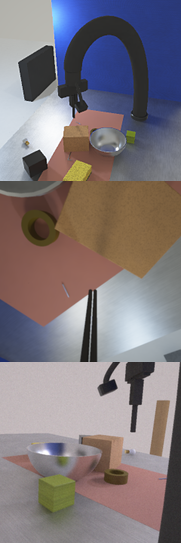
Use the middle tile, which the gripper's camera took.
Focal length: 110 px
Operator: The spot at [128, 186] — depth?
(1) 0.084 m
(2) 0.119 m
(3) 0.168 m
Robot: (1) 0.084 m
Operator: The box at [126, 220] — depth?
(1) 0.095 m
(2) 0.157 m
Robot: (1) 0.095 m
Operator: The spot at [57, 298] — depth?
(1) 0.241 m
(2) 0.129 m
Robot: (1) 0.241 m
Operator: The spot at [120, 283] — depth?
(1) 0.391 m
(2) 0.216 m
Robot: (2) 0.216 m
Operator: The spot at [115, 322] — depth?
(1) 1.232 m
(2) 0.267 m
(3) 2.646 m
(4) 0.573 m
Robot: (2) 0.267 m
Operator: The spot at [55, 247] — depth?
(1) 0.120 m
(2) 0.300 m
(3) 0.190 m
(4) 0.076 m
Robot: (3) 0.190 m
